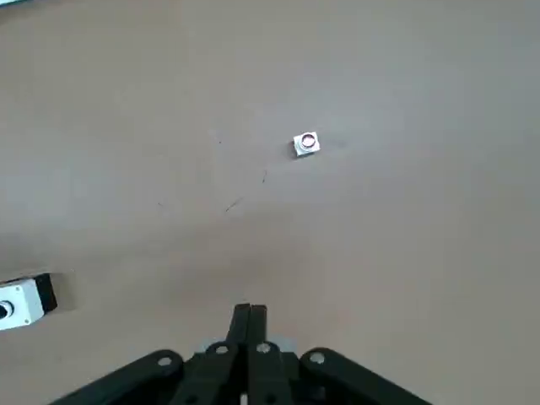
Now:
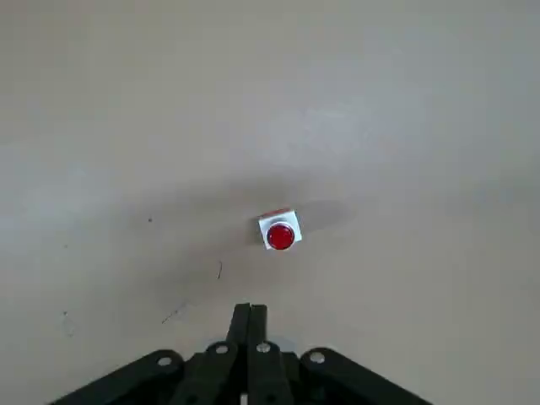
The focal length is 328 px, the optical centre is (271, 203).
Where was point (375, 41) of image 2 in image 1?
[369, 28]
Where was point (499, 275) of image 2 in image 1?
[448, 183]
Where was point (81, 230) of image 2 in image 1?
[174, 147]
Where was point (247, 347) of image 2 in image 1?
on the gripper
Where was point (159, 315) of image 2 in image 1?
[222, 206]
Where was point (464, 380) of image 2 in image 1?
[424, 256]
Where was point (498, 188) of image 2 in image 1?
[447, 125]
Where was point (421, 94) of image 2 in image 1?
[398, 62]
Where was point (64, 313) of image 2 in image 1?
[158, 204]
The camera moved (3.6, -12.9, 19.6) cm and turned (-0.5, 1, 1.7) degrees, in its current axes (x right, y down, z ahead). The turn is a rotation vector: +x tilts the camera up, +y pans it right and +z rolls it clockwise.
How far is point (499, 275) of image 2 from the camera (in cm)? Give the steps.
In image 1: (448, 183)
Lens distortion: small
Without the rotation = (448, 183) rotated by (0.5, -1, -1.7) degrees = (440, 175)
Parallax in y = 175 - 275 = -100 px
Pixels from centre = 175 - 203 = -28 px
Depth = (focal length * move down - pixels from centre * move ahead) / parallax = (328 * (-12.9) - (-28) * 19.6) / (-100) = (-4231.2 - (-548.8)) / (-100) = -3682.4 / (-100) = 36.8 cm
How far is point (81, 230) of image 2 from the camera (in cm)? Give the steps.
In image 1: (174, 147)
Lens distortion: small
Without the rotation = (174, 147) rotated by (0.5, -1, -1.7) degrees = (166, 147)
Parallax in x = 166 - 81 = 85 px
Pixels from centre = 166 - 271 = -105 px
Depth = (focal length * move right - pixels from centre * move ahead) / parallax = (328 * 3.6 - (-105) * 19.6) / 85 = (1180.8 - (-2058)) / 85 = 3238.8 / 85 = 38.1 cm
